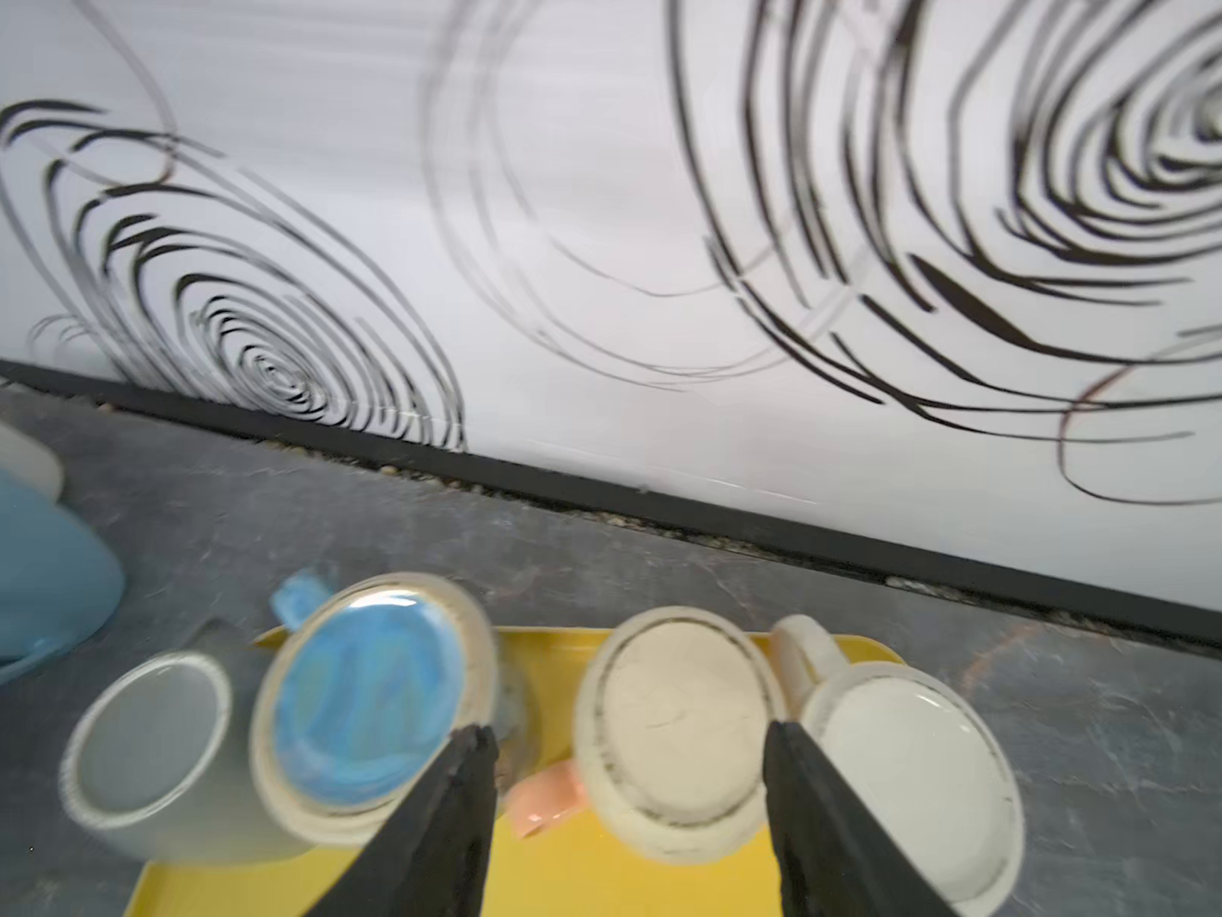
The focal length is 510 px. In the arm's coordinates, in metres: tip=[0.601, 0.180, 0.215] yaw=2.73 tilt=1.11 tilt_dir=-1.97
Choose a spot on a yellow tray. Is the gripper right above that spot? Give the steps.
Yellow tray: at (571, 870)
Where the gripper would land: (626, 801)
Gap right in the image ≈ -0.027 m
Gap up in the image ≈ -0.019 m
Image right, in the arm's axes = (cos(yaw), sin(yaw)) = (cos(2.73), sin(2.73)) = (-0.916, 0.400)
Image up, in the arm's axes = (-sin(yaw), cos(yaw)) = (-0.400, -0.916)
Move = gap right × image right + gap up × image up = -0.027 × (-0.916, 0.400) + (-0.019) × (-0.400, -0.916) = (0.032, 0.007) m
Goal = tip + move = (0.601, 0.180) + (0.032, 0.007) = (0.633, 0.187) m
Length of the move = √(0.032² + 0.007²) = 0.033 m
Lined up (within 0.02 m)? 0.033 ≥ 0.02, so no
